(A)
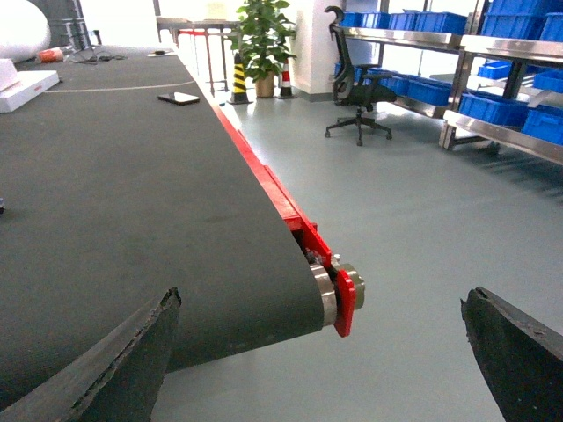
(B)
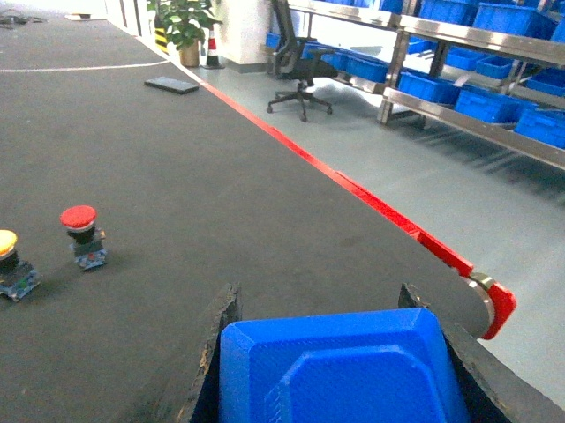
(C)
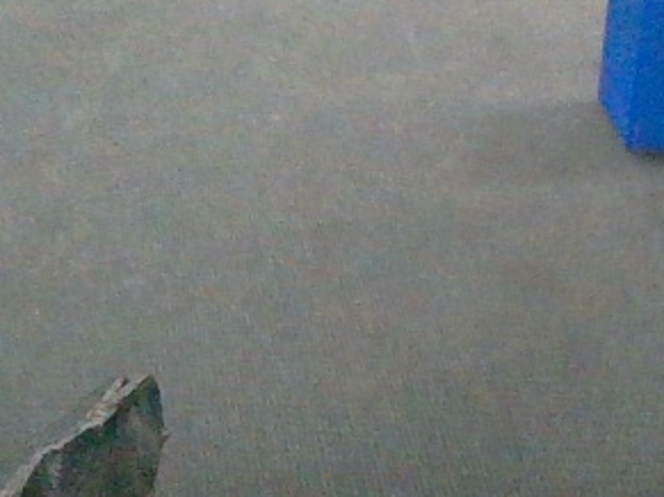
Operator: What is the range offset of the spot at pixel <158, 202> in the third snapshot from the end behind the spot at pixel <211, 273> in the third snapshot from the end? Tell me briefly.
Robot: 0.163 m.
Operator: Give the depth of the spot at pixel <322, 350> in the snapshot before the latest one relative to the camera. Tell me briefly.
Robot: Depth: 0.064 m.
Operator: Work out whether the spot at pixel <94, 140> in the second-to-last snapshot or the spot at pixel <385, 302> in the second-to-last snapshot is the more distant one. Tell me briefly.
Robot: Probably the spot at pixel <94, 140> in the second-to-last snapshot.
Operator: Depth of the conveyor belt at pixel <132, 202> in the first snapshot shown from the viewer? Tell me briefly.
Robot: About 0.610 m.
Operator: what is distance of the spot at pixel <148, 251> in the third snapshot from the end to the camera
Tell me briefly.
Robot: I'd say 0.487 m.
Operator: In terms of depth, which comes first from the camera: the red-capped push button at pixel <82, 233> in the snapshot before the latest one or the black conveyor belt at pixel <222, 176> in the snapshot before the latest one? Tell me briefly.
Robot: That's the red-capped push button.
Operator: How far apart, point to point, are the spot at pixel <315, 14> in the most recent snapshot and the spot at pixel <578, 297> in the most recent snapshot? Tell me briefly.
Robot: Around 0.255 m, point to point.
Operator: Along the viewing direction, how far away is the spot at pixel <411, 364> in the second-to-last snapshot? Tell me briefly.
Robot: The spot at pixel <411, 364> in the second-to-last snapshot sits about 0.065 m away.
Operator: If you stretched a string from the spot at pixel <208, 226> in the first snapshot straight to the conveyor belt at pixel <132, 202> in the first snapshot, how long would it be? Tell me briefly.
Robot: That's roughly 0.166 m.
